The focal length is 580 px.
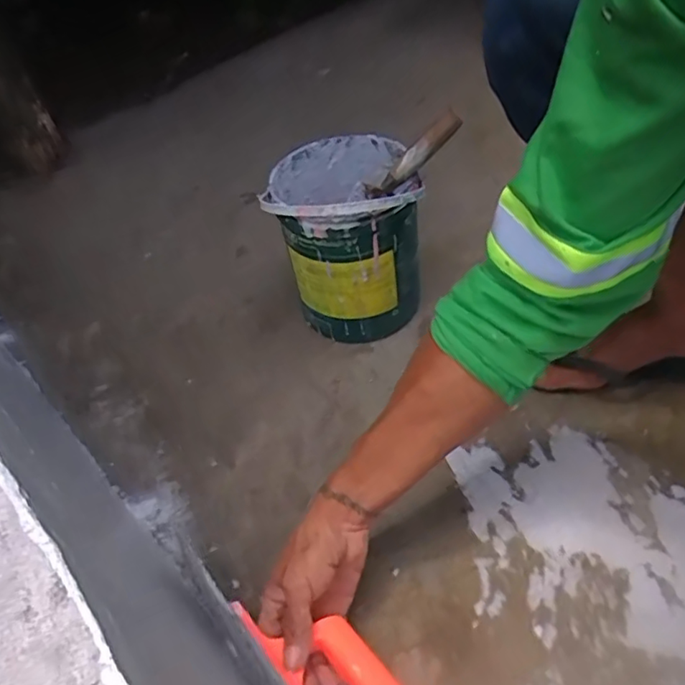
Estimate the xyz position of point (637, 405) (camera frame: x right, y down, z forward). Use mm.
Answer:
(334, 71, 651)

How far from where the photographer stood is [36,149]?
3.666 ft

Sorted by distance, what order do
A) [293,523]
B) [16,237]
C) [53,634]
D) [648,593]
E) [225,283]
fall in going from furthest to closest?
[16,237]
[225,283]
[293,523]
[648,593]
[53,634]

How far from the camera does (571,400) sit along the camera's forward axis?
65.8 cm

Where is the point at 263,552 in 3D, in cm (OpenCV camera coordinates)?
(-7.9, 20.9, 57.4)

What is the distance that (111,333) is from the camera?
0.807 m

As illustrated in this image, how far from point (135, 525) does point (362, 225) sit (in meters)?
0.398

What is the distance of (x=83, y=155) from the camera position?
117.2 cm

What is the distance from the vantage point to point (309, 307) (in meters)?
0.751

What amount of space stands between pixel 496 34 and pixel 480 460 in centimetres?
40.8

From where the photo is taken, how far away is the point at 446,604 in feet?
1.728

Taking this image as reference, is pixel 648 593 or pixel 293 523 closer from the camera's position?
pixel 648 593

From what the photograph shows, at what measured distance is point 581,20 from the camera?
29.9 cm

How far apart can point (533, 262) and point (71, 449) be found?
55.3 centimetres

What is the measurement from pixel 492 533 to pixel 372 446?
0.638 ft

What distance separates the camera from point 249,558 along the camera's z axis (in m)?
0.569

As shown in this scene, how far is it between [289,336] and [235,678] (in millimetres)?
425

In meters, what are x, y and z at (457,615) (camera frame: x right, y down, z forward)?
(0.104, 0.246, 0.519)

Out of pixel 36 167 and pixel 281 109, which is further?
pixel 281 109

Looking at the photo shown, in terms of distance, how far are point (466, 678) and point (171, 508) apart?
337 mm

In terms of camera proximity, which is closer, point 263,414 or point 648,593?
point 648,593

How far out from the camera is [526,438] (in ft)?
2.093

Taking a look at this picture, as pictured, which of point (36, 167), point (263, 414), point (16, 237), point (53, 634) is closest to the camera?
point (53, 634)
